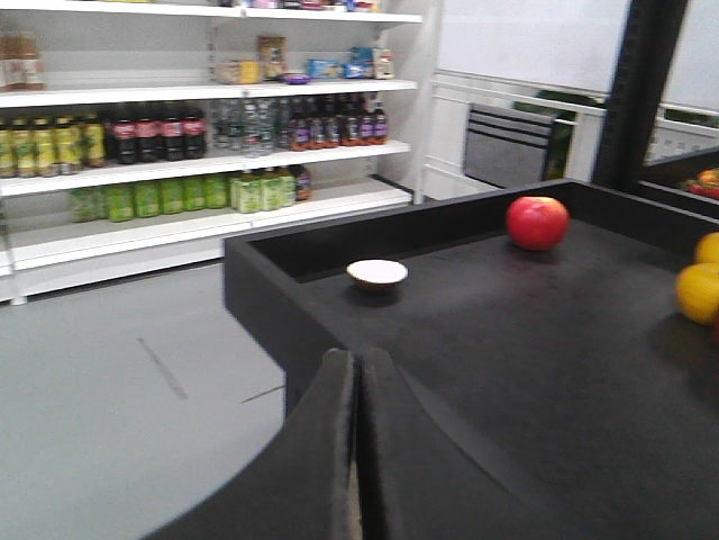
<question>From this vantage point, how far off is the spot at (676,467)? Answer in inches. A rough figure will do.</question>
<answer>19 in.</answer>
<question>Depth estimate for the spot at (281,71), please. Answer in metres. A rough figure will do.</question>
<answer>2.68 m.</answer>
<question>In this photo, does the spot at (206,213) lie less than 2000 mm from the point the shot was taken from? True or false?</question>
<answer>False.</answer>
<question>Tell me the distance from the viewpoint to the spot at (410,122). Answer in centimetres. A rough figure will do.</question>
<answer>300 cm.</answer>
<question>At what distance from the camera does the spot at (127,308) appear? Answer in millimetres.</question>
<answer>2112 mm.</answer>
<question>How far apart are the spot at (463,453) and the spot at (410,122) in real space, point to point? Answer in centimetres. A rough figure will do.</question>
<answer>302 cm.</answer>
